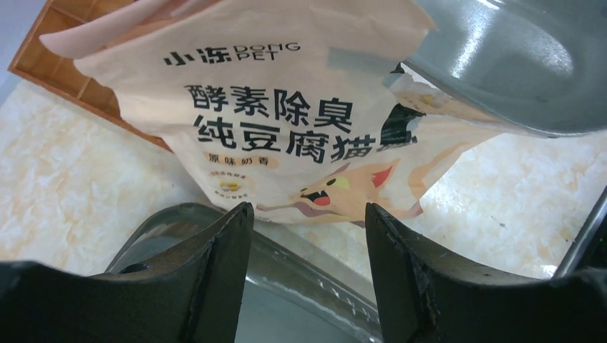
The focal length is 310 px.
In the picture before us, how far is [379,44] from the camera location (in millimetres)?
153

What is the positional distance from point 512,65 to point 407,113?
0.057m

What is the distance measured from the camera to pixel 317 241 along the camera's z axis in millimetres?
383

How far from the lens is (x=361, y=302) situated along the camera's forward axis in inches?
12.04

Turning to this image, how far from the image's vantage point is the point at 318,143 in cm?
20.0

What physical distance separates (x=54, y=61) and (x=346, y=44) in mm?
418

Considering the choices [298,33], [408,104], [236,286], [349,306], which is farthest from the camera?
[349,306]

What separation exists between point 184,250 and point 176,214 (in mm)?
241

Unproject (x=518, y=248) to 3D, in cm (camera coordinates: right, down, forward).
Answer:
(26.3, 9.6, 38.3)

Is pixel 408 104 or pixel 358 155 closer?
pixel 408 104

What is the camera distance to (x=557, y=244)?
0.384 m

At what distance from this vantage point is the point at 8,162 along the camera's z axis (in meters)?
0.387

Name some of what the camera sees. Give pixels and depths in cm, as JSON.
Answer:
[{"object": "peach-pink bag", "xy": [286, 121], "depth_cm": 19.3}, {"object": "organiser tray", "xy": [50, 71], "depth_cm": 38.5}]

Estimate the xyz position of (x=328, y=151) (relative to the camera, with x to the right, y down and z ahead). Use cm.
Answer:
(1.3, -1.3, 20.3)

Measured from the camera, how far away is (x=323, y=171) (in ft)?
0.743

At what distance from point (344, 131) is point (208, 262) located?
127mm

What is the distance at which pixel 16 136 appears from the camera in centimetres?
38.9

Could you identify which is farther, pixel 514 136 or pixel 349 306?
pixel 514 136
